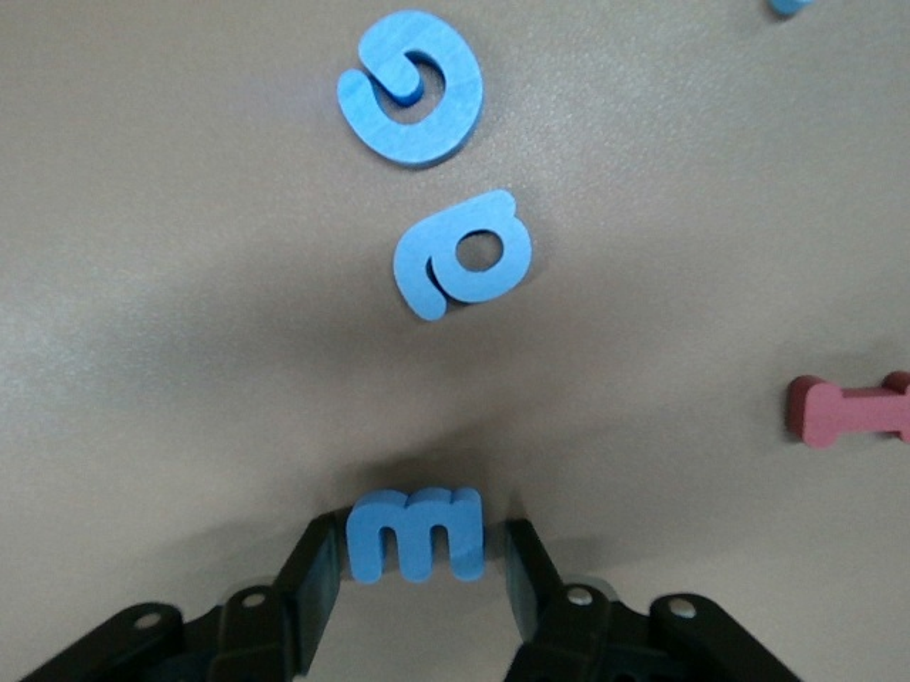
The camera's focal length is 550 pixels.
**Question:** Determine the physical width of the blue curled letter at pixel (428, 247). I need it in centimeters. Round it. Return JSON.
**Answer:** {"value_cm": 2}

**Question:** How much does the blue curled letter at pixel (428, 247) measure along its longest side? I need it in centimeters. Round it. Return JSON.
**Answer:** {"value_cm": 3}

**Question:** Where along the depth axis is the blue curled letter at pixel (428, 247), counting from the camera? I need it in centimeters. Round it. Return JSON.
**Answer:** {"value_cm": 13}

